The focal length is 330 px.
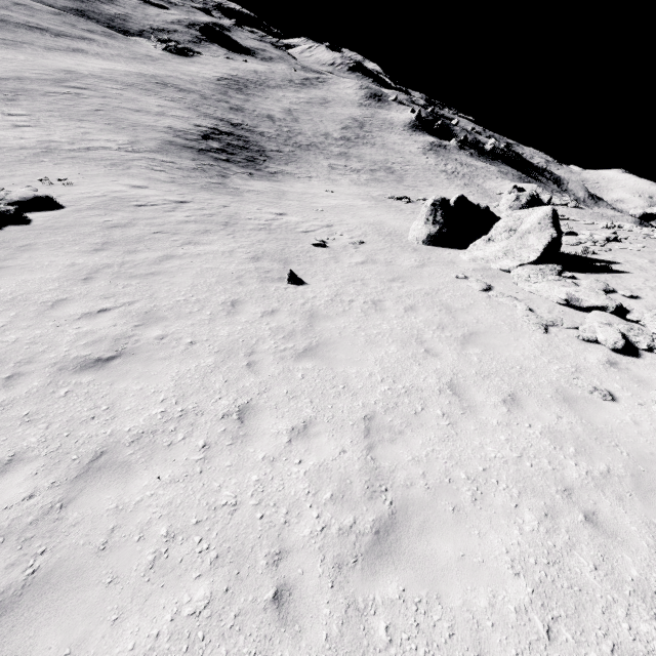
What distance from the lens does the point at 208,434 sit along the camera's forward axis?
5340 millimetres

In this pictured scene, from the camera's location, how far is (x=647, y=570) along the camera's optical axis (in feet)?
13.1

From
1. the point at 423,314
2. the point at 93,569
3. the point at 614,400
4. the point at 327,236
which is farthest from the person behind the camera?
the point at 327,236

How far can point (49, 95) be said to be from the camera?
1231 inches

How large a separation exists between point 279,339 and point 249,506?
412 centimetres

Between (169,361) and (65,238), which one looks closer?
(169,361)

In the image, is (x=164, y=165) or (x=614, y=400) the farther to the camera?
(x=164, y=165)

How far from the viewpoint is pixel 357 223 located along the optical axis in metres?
20.2

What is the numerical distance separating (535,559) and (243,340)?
6.37m

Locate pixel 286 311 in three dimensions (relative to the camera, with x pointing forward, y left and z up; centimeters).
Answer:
(916, 116, 47)

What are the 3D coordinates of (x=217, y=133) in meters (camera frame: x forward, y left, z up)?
(39.56, 13.29, 23.43)

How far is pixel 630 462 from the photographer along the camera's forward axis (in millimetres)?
5348

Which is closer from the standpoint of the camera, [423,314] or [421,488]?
[421,488]

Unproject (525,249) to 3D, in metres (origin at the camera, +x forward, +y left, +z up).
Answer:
(14.06, -8.46, 3.36)

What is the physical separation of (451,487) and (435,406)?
170cm

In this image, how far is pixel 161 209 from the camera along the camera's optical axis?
51.8 feet

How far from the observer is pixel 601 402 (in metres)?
6.61

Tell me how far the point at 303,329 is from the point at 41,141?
2676cm

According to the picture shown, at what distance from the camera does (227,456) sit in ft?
16.4

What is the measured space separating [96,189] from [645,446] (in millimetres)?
22395

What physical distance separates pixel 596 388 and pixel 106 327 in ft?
35.2

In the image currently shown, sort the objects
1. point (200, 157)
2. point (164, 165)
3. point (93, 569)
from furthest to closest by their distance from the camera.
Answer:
point (200, 157)
point (164, 165)
point (93, 569)

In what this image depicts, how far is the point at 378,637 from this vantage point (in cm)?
335
